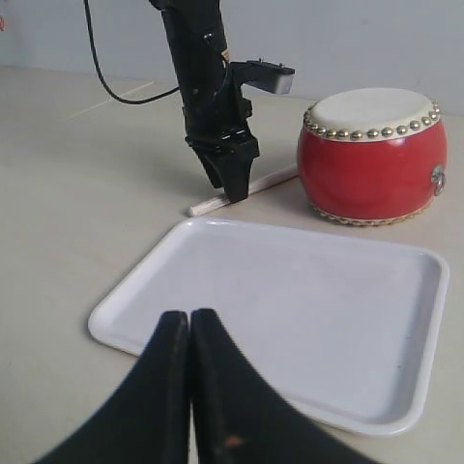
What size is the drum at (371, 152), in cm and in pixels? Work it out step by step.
Physical size ≈ 14.3 cm
Opposite edges: (371, 88), (371, 224)
Size in the image = 224 − 88 = 136 px
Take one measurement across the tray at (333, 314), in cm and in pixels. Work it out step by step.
Physical size ≈ 26.5 cm
Opposite edges: (117, 286), (434, 349)
Size in the image = √((434 − 117)² + (349 − 286)²) = 323 px
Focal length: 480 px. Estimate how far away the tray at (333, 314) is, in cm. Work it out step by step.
Distance from the camera = focal length × physical size / size in the image = 480 × 26.5 / 323 = 39.4 cm
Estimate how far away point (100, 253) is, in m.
0.519
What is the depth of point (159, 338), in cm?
10.0
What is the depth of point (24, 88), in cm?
125.4
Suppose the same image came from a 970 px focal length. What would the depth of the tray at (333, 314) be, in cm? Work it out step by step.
Distance from the camera = focal length × physical size / size in the image = 970 × 26.5 / 323 = 79.6 cm
